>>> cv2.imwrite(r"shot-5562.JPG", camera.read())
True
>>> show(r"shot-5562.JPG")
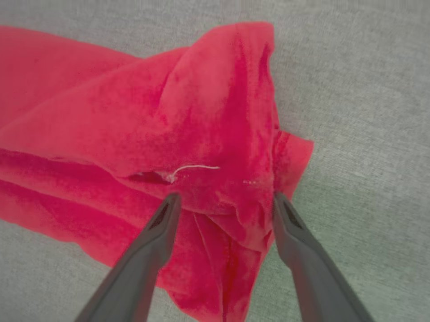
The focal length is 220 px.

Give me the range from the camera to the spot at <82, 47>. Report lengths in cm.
Approx. 14.0 centimetres.
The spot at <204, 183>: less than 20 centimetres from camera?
Yes.
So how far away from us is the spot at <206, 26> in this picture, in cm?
Approx. 13.9 centimetres.
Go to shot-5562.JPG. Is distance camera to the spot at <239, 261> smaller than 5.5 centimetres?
No.
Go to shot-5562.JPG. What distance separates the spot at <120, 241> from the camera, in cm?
Approx. 13.2 centimetres.
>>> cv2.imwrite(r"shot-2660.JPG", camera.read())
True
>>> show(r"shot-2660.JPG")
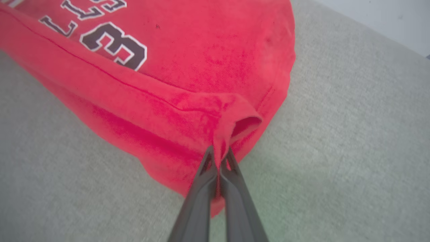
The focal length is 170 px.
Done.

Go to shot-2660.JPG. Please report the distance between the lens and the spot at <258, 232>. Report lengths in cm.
Approx. 5.3 centimetres.
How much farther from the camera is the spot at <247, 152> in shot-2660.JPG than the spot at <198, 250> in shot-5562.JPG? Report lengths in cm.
2.6 centimetres.
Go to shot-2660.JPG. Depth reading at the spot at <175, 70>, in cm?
Approx. 16.4 centimetres.
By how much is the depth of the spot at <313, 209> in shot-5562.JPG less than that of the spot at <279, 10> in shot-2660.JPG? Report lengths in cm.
5.2 centimetres.
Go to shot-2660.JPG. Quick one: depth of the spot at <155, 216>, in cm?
Approx. 14.0 centimetres.
